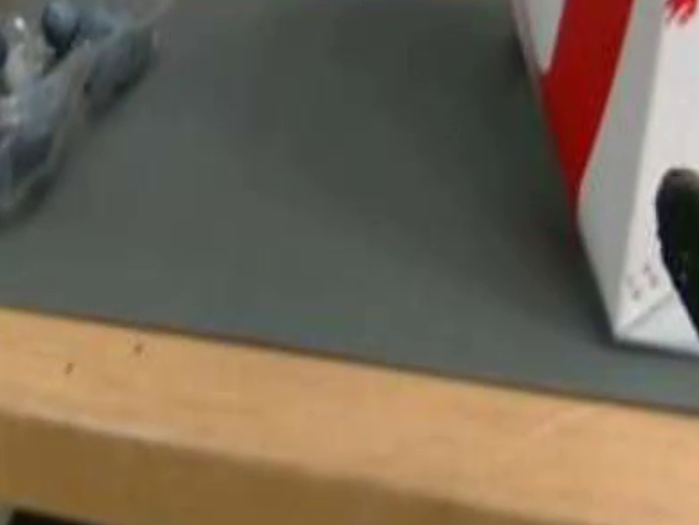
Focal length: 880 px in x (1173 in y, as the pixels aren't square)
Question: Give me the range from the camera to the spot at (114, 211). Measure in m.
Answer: 0.288 m

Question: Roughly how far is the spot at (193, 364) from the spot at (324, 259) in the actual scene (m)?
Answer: 0.062 m

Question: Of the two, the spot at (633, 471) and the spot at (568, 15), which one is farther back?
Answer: The spot at (568, 15)

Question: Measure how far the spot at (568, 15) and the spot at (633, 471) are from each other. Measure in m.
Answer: 0.124 m

